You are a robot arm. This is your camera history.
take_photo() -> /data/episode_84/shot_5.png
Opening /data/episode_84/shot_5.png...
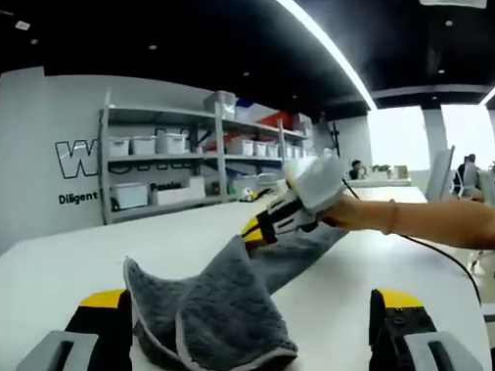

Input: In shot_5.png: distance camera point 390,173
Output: 10.0ft
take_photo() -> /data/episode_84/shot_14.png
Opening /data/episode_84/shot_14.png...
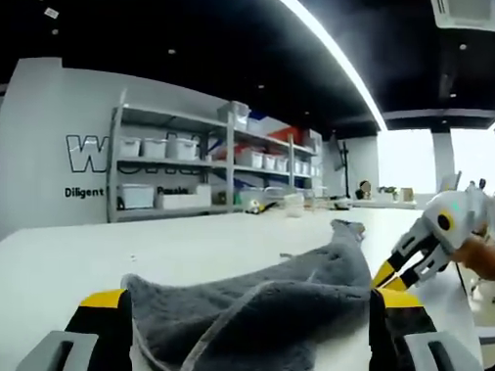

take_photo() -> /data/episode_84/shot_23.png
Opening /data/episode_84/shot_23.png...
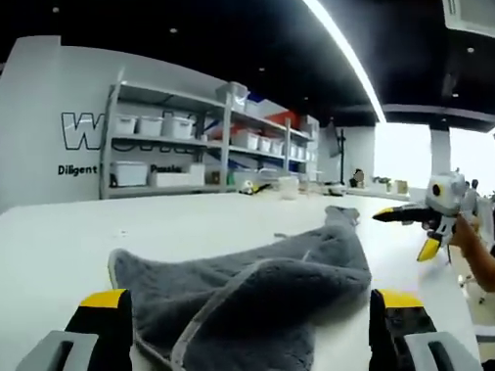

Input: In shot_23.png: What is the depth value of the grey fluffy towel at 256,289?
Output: 0.5ft
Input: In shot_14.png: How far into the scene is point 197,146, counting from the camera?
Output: 10.5ft
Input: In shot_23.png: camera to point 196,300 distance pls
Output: 0.5ft
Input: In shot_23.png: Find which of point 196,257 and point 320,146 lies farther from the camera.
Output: point 320,146
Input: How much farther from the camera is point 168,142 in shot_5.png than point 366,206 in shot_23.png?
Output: 3.9ft
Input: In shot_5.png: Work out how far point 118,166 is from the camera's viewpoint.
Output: 7.6ft
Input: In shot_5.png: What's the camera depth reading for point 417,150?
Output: 13.4ft
